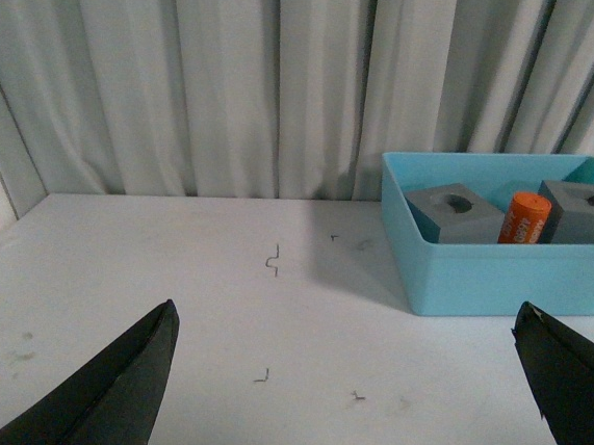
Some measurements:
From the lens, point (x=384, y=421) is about 359 mm away.
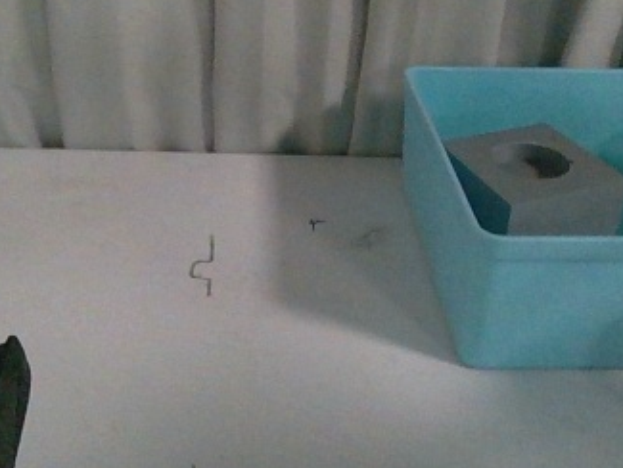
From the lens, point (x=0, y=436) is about 90 mm away.
